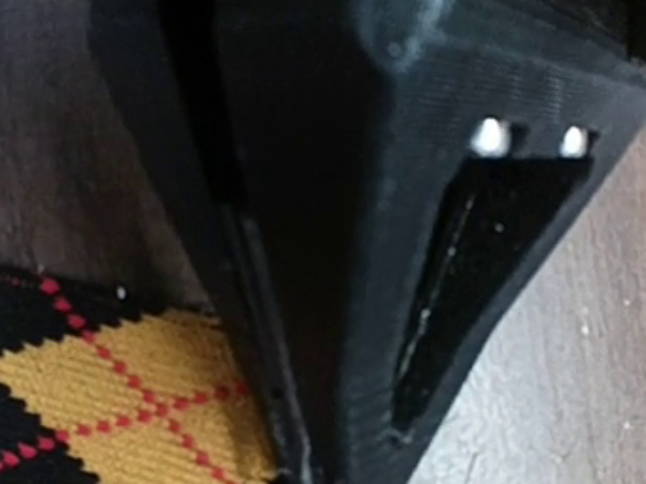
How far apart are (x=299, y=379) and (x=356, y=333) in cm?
1.5

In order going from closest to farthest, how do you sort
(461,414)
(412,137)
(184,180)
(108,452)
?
(412,137), (184,180), (108,452), (461,414)

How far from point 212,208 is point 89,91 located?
56mm

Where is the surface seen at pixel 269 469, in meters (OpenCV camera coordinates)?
(-0.009, 0.037, 0.098)

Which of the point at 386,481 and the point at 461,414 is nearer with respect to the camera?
the point at 386,481

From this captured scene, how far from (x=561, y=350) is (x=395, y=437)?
0.053 meters

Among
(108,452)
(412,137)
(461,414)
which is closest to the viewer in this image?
(412,137)

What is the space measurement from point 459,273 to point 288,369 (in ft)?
0.096

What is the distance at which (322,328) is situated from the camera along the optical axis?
0.066 m

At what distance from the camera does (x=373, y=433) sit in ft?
0.261

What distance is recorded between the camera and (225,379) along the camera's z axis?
0.101 m

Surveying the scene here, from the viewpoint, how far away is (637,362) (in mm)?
129

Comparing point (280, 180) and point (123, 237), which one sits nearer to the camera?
point (280, 180)

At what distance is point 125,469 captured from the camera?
93 mm

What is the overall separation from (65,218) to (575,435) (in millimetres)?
108

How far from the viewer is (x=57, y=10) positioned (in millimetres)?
113

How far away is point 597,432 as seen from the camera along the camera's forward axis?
0.401ft

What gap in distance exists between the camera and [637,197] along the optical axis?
0.455 ft

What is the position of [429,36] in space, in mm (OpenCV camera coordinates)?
(7, -15, 44)

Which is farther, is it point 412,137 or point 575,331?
point 575,331

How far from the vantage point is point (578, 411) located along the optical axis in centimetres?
12.2

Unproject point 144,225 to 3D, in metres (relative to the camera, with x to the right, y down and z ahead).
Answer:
(-0.031, -0.003, 0.108)

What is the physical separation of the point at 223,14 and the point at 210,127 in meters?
0.017
